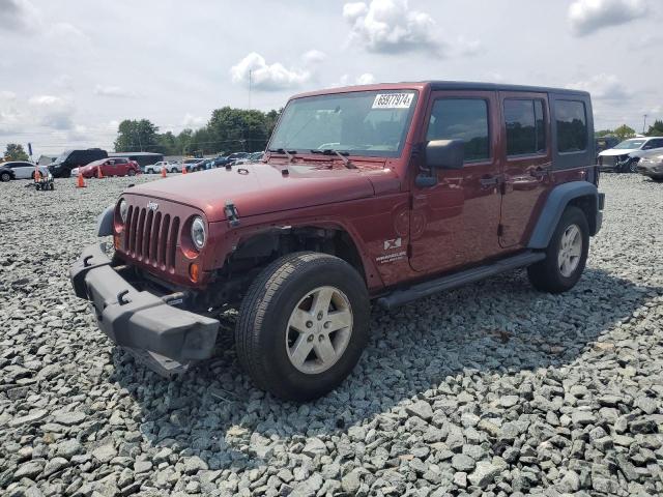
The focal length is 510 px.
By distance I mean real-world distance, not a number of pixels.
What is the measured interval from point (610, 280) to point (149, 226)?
495cm

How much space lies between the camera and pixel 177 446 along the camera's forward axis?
9.21 feet

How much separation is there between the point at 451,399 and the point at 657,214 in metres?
10.0

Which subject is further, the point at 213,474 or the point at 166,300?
the point at 166,300

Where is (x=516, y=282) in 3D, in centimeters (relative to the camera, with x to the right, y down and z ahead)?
(204, 37, 567)

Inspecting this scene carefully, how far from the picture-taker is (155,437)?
9.52 feet

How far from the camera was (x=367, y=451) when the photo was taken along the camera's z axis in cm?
275

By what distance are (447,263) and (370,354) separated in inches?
39.2

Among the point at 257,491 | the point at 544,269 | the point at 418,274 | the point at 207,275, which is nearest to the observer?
the point at 257,491

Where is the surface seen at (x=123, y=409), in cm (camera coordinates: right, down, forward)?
(-129, 100, 319)

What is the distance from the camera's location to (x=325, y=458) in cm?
269

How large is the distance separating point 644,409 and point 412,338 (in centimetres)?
168

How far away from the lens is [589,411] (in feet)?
9.98

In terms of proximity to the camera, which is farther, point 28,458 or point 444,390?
point 444,390

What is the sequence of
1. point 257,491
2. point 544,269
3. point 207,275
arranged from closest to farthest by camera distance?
point 257,491 < point 207,275 < point 544,269

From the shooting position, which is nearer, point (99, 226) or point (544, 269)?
point (99, 226)

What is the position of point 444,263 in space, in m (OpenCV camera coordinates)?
(0.93, 0.12, 4.19)

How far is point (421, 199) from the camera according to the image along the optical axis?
12.6 ft

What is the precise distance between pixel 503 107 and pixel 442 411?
282 cm

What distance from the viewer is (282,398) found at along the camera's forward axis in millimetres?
3088

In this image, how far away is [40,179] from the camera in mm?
20484

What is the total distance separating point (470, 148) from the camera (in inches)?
167

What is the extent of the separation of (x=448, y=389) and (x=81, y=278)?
2.70 meters
